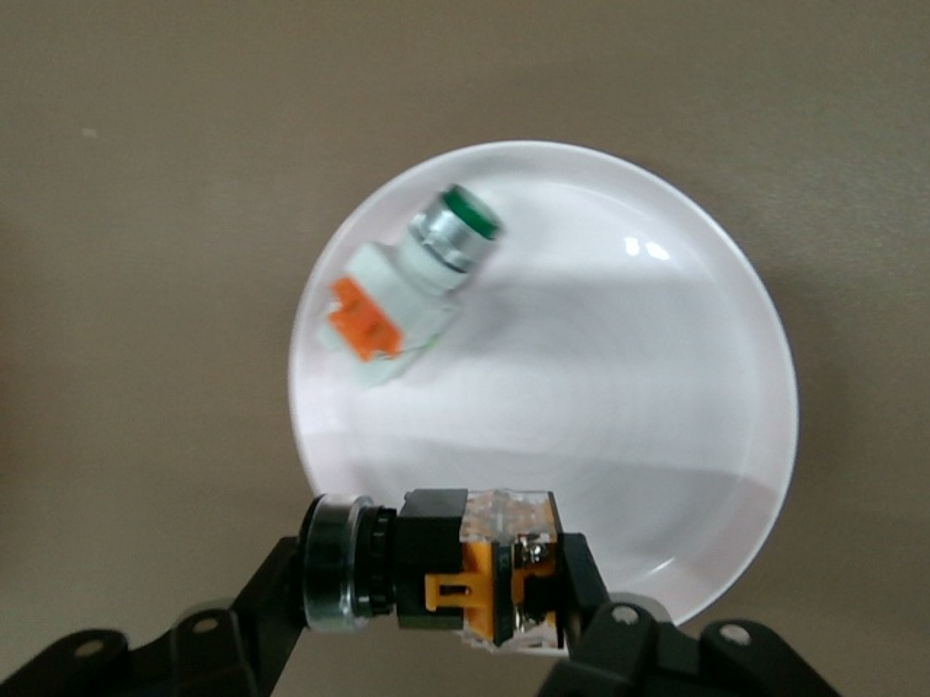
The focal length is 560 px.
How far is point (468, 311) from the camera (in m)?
0.219
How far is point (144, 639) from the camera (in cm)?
32.5
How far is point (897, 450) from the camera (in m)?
0.175
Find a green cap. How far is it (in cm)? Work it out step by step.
Pixel: (471, 214)
Edge pixels: (447, 190), (496, 231)
Apparent span = sqrt((496 - 447)^2 + (231 - 190)^2) = 64 px
True span ≈ 2.2 cm
Distance = focal length * true span / apparent span = 560 * 2.2 / 64 = 19.2 cm
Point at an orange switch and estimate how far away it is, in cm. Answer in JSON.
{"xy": [438, 580], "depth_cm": 13.3}
